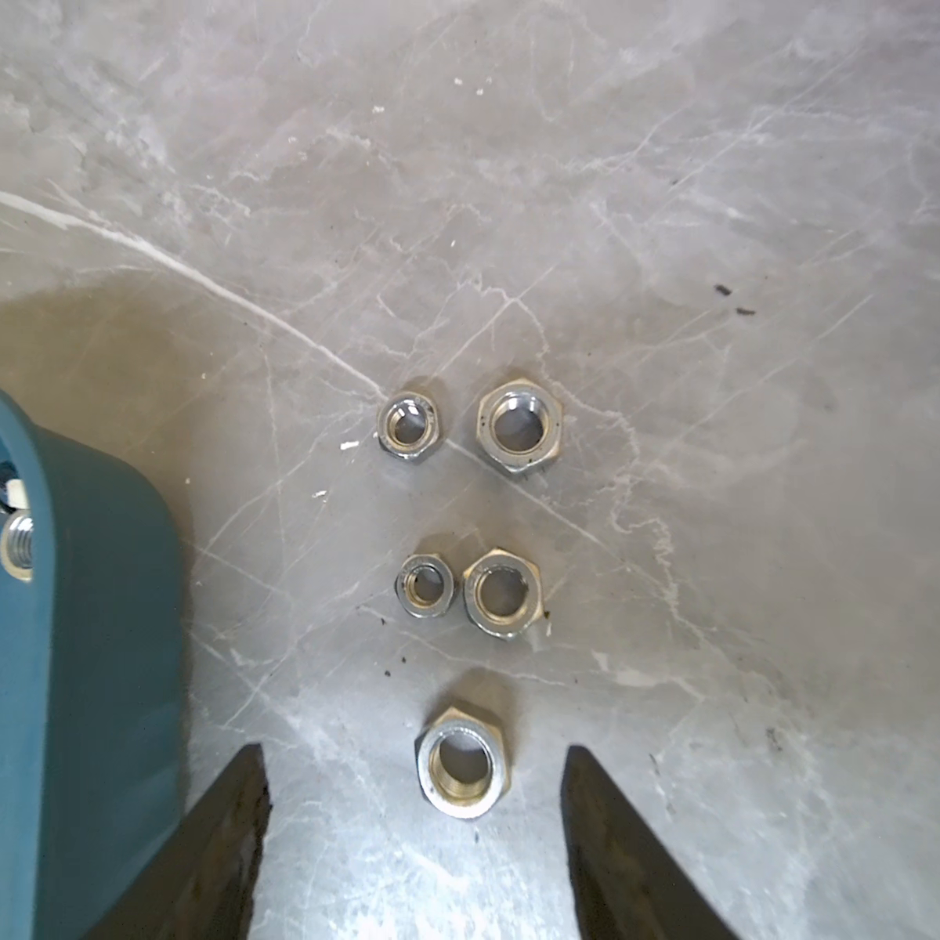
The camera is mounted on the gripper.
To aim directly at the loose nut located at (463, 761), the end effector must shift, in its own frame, down.
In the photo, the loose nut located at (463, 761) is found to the right of the gripper.
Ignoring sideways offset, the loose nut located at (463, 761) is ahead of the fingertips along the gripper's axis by 4cm.
